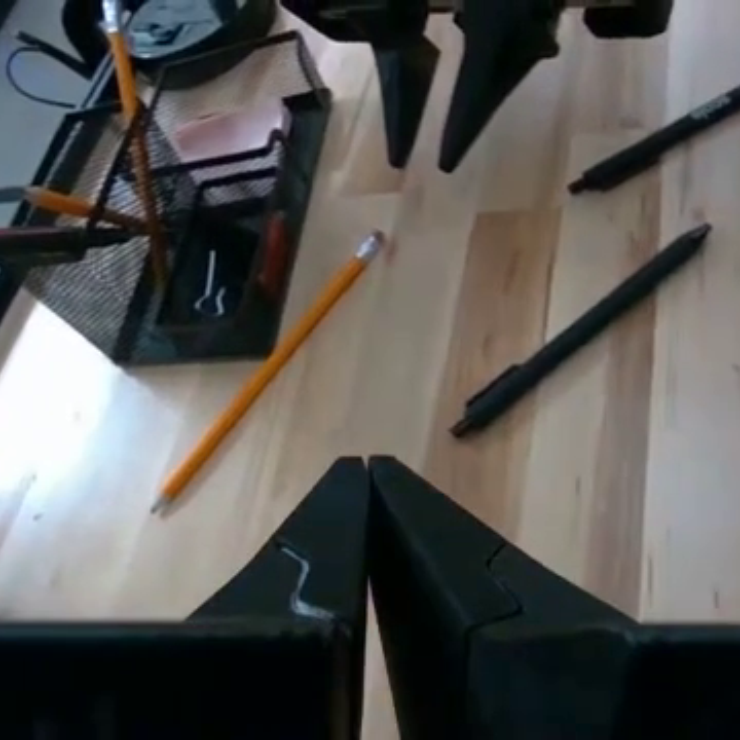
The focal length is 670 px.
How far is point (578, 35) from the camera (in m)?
0.385
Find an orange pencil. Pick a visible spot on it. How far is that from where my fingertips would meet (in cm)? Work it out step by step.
Where the fingertips would meet: pixel (378, 492), depth: about 11.0 cm
Orange pencil: pixel (368, 247), depth: about 36.0 cm
Ahead = object depth - fingertip depth = 36.0 - 11.0 = 25.0 cm
Right of the fingertips: about 1.8 cm
Down from the fingertips: about -8.8 cm
Straight-line distance = sqrt(ahead^2 + right^2 + down^2) = sqrt(25.0^2 + 1.8^2 + (-8.8)^2) = 26.6 cm
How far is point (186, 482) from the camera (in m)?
0.331
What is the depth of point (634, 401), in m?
0.268
